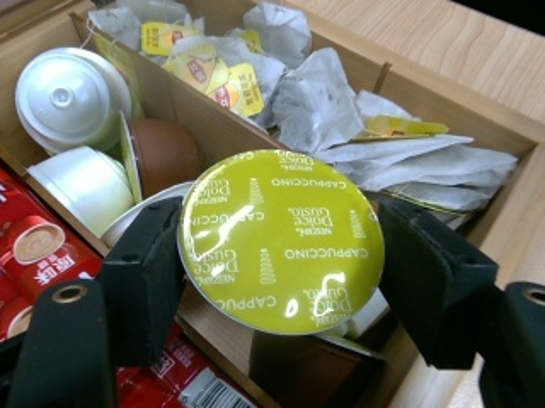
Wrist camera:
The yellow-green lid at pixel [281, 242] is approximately 0.046 m in width.
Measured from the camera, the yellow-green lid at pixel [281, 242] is 0.080 m away.
